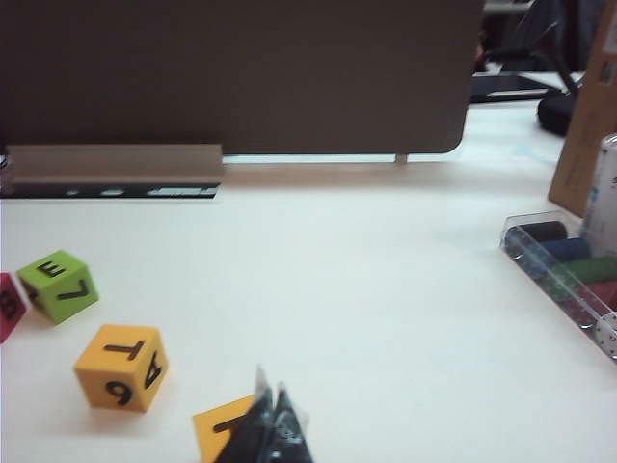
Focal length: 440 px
1. Determine how far the end effector tips are from the green block at (59, 285).
The green block at (59, 285) is 431 mm away.
2. Determine how far the end effector tips are from the yellow-orange block at (120, 368).
The yellow-orange block at (120, 368) is 298 mm away.
